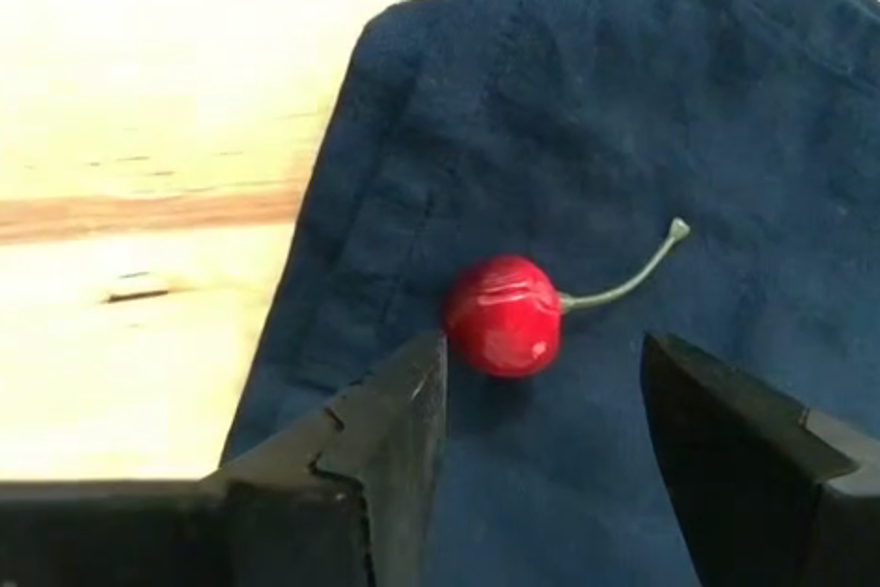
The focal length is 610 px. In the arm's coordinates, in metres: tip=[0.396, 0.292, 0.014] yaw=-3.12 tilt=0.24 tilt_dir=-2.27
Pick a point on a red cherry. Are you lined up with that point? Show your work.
Red cherry: pixel (500, 312)
Going straight down, the gripper lands at: (552, 358)
Gap right in the picture ≈ -0.010 m
Gap up in the picture ≈ 0.009 m
Picture right, in the arm's axes = (cos(yaw), sin(yaw)) = (cos(-3.12), sin(-3.12)) = (-1.000, -0.022)
Picture up, in the arm's axes = (-sin(yaw), cos(yaw)) = (0.022, -1.000)
Move = gap right · picture right + gap up · picture up = -0.010 · (-1.000, -0.022) + 0.009 · (0.022, -1.000) = (0.010, -0.009) m
New position = tip + move = (0.396, 0.292) + (0.010, -0.009) = (0.406, 0.283) m
Length of the move = √(0.010² + (-0.009)²) = 0.013 m
Lined up (within 0.02 m)? 0.013 < 0.02, so yes
